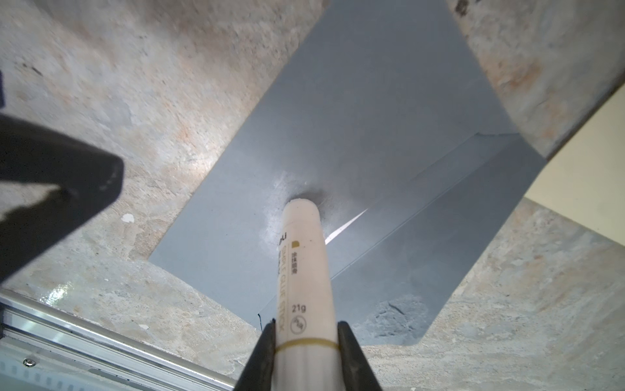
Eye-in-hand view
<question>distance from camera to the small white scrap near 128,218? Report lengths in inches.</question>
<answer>I'd estimate 6 in.</answer>
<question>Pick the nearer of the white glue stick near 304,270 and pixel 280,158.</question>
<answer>Closer: the white glue stick near 304,270</answer>
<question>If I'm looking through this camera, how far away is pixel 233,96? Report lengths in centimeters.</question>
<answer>I'd estimate 12 cm.</answer>
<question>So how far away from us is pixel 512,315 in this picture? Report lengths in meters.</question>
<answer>Close to 0.18 m.</answer>
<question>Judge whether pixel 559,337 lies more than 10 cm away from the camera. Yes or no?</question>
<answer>Yes</answer>
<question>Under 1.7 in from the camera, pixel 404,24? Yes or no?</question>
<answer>No</answer>
